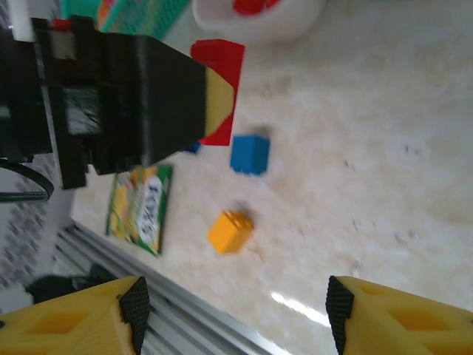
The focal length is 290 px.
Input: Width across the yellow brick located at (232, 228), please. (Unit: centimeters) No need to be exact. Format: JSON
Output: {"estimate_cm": 4}
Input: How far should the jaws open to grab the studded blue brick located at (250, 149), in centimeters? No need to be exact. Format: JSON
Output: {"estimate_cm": 4}
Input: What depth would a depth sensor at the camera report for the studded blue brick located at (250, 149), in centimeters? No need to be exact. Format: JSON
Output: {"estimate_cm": 32}
